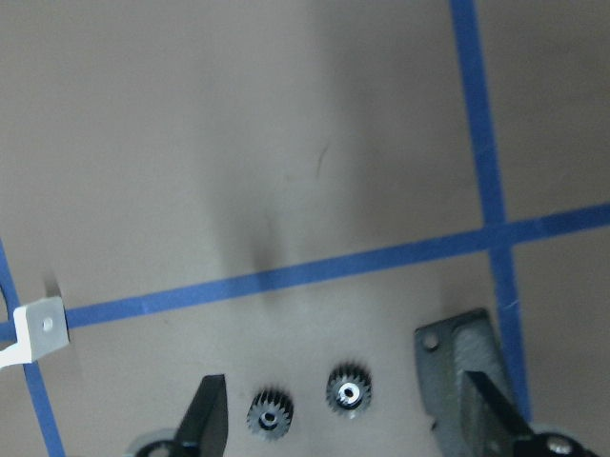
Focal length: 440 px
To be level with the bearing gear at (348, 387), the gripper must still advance 7.2 cm.
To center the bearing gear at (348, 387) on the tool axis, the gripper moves 0.9 cm right and 3.5 cm down.
